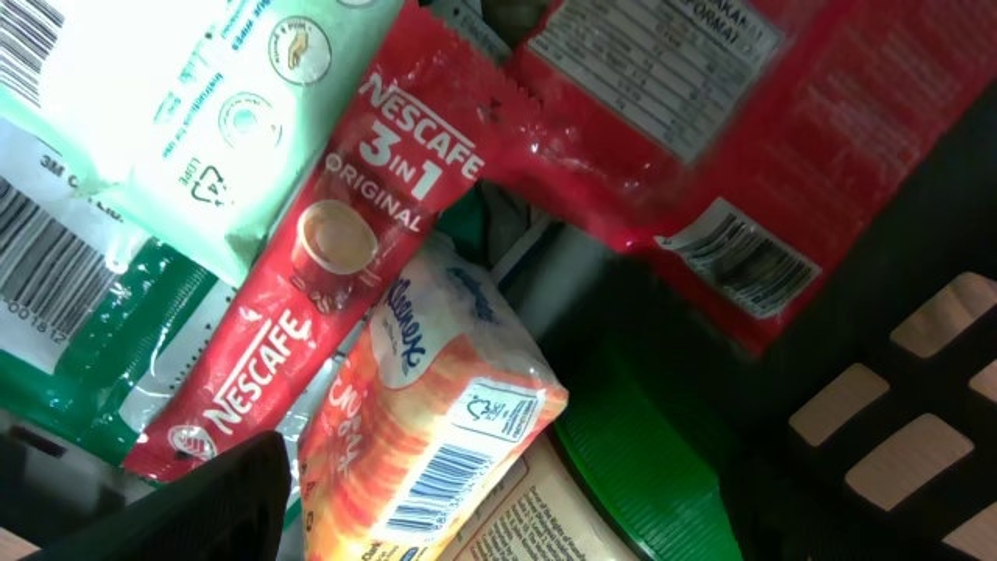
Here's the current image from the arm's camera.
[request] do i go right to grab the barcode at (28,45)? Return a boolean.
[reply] false
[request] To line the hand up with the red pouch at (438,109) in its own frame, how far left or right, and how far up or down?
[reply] 0.5 inches left and 2.3 inches up
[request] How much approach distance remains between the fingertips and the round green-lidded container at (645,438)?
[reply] 0.4 inches
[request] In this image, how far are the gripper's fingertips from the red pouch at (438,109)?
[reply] 2.8 inches
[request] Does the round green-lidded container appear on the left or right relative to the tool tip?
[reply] right
